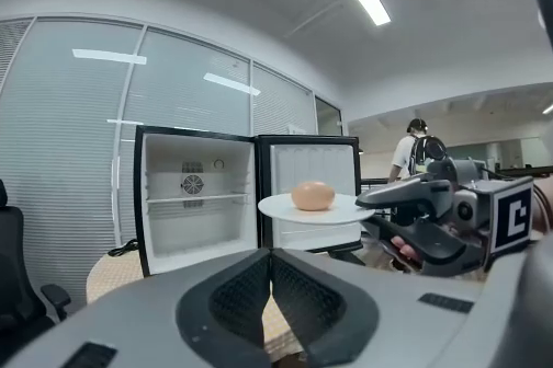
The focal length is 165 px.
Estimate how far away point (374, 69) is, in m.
2.421
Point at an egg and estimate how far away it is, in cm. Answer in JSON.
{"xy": [314, 195], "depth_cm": 20.7}
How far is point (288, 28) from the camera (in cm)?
211.7
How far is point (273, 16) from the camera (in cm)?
195.3
